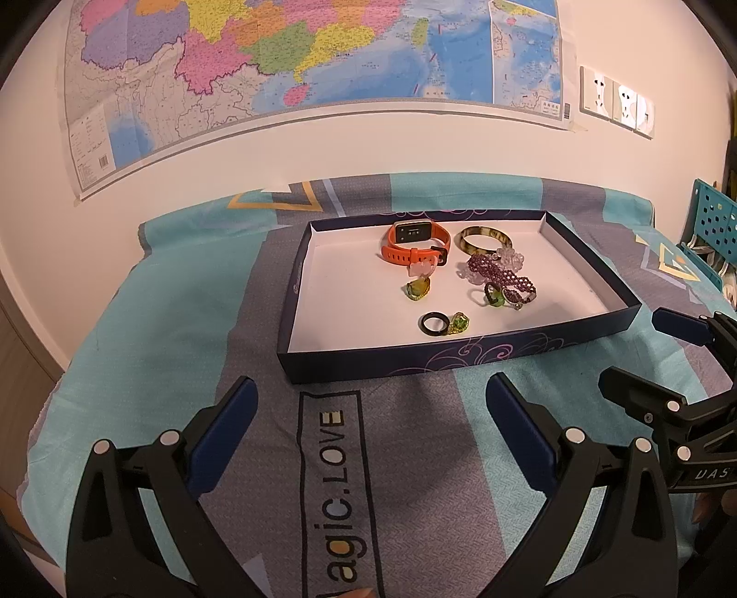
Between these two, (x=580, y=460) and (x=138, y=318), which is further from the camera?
(x=138, y=318)

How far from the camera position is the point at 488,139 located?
35.0 centimetres

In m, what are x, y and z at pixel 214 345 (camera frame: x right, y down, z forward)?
(-0.129, 0.040, 0.207)

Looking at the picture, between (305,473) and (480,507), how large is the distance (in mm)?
96

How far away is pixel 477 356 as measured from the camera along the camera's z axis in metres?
0.17

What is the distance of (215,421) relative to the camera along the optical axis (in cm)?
7.4

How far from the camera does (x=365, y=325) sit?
21.5 cm

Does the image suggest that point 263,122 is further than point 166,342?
Yes

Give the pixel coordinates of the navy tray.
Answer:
(461,361)

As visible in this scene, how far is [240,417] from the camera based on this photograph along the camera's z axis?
0.09 metres

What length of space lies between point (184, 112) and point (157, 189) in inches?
5.58

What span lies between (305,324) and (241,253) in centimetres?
16.8

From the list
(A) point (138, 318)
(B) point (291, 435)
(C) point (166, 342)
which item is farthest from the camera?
(A) point (138, 318)

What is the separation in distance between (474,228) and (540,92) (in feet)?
0.91

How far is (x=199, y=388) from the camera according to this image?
17.4cm

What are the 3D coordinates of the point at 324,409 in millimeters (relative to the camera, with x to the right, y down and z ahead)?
(-28, 69, 164)

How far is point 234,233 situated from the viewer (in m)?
0.39

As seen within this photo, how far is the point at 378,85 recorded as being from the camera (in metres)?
0.30
